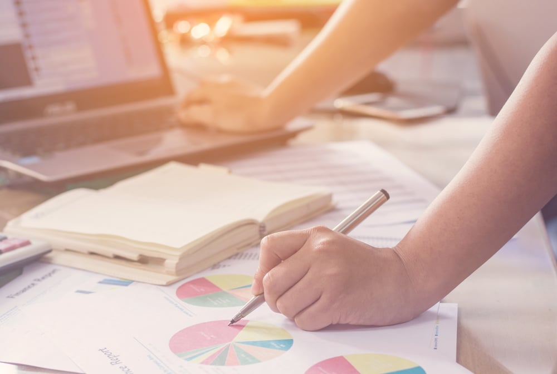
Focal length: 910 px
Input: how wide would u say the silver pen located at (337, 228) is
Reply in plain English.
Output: Maybe 8mm.
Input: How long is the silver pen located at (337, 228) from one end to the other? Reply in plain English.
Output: It's 128mm long.
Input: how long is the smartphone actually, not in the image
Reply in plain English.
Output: Best guess, 137mm.
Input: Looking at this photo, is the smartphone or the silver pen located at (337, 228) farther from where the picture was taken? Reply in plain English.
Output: That's the smartphone.
